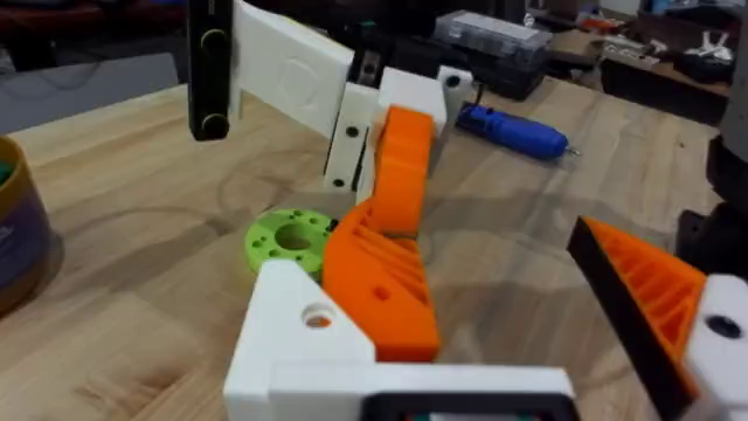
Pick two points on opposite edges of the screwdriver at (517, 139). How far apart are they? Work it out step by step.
Actual span ~ 4.5 cm
Edges: (514, 150), (524, 119)
Span in the image = sqrt((524 - 514)**2 + (150 - 119)**2) = 33 px
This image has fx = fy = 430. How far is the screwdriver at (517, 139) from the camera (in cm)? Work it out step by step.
Distance from the camera = focal length * actual span / span in the image = 430 * 4.5 / 33 = 58.6 cm
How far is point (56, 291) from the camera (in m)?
0.34
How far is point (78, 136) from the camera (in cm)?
51.7
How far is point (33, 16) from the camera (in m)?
1.14
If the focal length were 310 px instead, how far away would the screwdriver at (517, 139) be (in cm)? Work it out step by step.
Distance from the camera = focal length * actual span / span in the image = 310 * 4.5 / 33 = 42.3 cm
